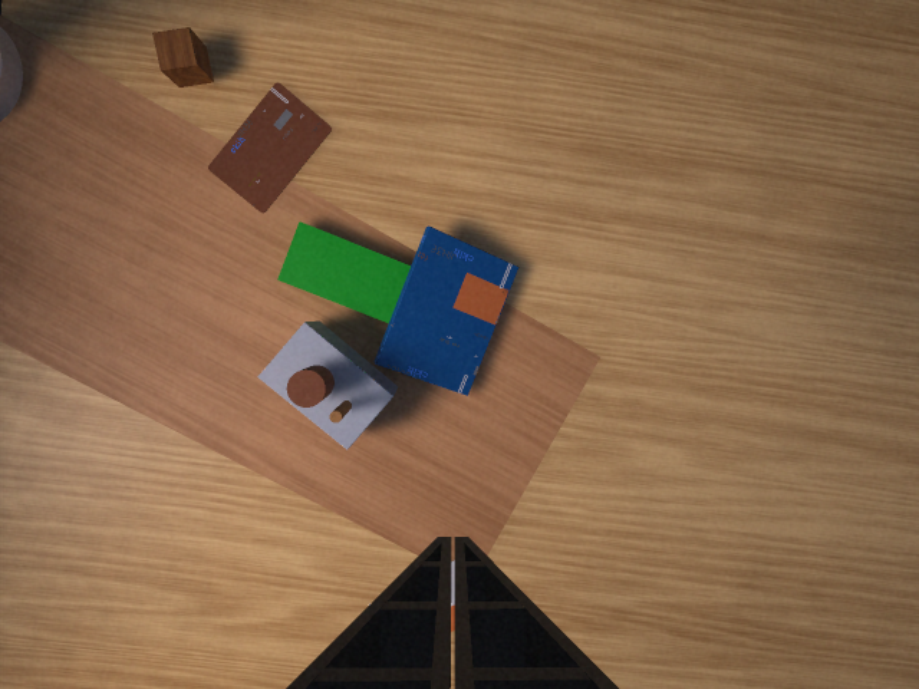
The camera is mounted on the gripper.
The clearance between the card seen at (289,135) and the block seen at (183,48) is 3.5 cm.
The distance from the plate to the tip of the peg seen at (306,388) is 2.8 cm.
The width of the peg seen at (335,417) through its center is 0.8 cm.
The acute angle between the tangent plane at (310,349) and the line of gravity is 90°.
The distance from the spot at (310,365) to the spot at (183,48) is 24.1 cm.
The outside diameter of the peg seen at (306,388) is 2.5 cm.
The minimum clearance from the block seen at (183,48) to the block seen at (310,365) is 19.6 cm.
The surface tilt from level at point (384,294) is 0°.
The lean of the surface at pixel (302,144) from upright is 90°.
